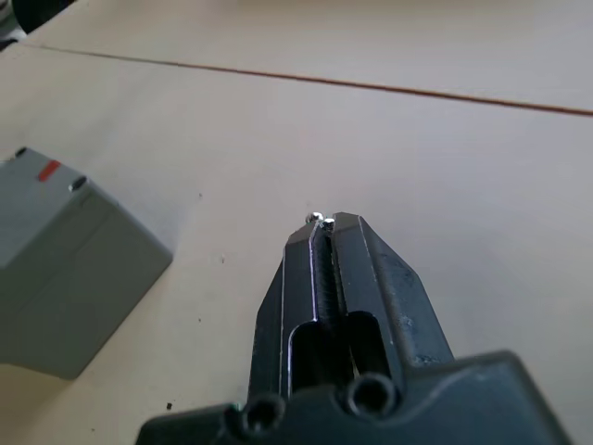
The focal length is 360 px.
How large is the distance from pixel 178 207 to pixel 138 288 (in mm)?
45

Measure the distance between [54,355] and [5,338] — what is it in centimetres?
2.1

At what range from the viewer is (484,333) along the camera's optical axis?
10.3 cm

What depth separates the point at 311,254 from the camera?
7.7 centimetres

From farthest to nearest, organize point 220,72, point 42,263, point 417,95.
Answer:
1. point 220,72
2. point 417,95
3. point 42,263

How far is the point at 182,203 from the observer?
17.7cm

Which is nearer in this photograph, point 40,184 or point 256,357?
point 256,357

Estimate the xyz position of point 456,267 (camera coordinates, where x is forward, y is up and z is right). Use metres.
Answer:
(0.116, -0.016, 0.051)

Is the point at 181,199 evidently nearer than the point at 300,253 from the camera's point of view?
No

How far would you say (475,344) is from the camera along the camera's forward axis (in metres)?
0.101

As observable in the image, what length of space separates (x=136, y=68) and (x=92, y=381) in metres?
0.262

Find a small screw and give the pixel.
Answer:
(318, 217)

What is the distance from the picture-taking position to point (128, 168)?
218mm

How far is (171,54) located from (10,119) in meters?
0.172

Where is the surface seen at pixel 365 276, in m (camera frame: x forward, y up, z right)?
(0.067, -0.011, 0.013)

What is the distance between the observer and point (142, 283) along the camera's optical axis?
149 mm

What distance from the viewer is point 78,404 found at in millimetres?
132

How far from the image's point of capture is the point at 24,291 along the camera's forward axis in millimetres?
112
